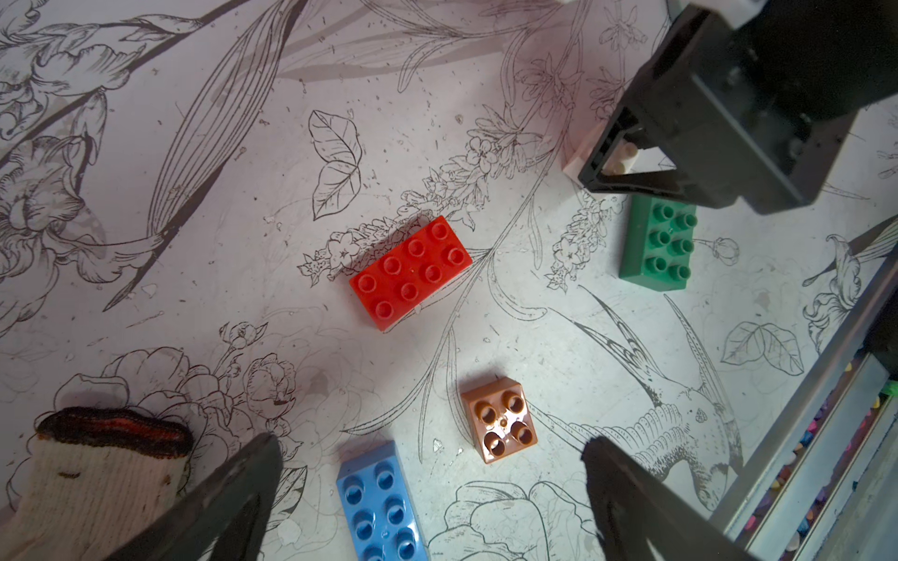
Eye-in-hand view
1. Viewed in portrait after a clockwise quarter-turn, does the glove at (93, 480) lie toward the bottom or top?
top
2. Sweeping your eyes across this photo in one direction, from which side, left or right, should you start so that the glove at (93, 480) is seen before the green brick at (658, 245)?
left
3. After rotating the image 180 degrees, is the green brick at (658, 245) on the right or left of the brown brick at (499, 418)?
left
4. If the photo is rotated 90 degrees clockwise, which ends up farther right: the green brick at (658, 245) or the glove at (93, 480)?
the green brick
